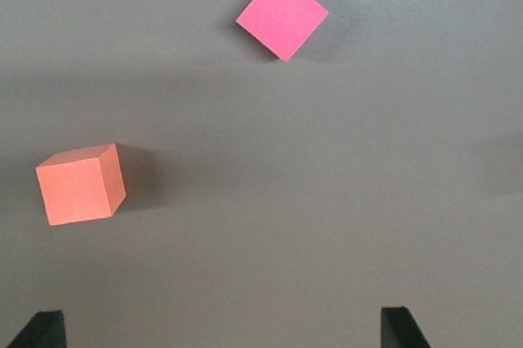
- What's the distance from the claw tips to the orange block? Answer in a sentence.
- The orange block lies roughly 37.2 cm from the fingertips.
